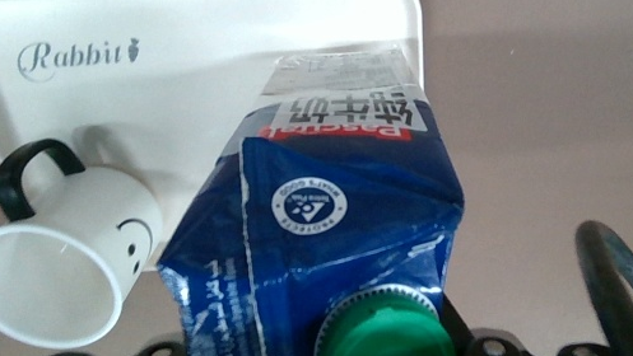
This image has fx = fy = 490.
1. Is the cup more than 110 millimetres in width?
nope
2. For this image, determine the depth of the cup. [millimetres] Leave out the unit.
345
